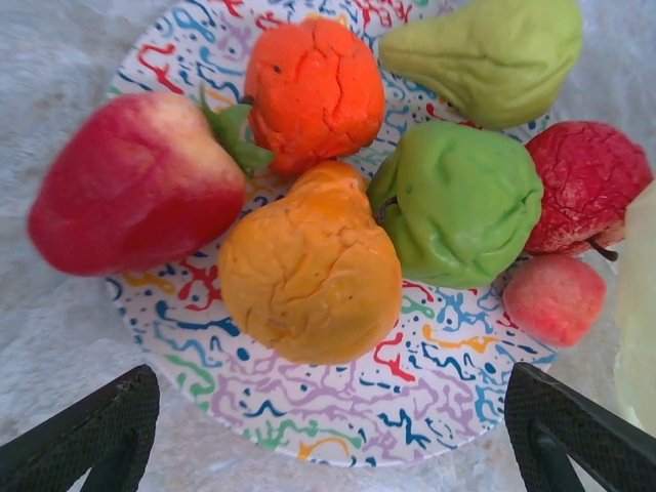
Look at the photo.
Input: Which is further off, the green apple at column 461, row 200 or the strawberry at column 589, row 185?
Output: strawberry
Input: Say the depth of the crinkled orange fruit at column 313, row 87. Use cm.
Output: 14.1
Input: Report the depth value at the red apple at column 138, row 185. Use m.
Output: 0.127
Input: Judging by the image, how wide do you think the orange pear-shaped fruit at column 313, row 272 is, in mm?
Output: 61
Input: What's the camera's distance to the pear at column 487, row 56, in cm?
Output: 18.0
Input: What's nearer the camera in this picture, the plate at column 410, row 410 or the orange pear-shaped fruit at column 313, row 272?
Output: orange pear-shaped fruit
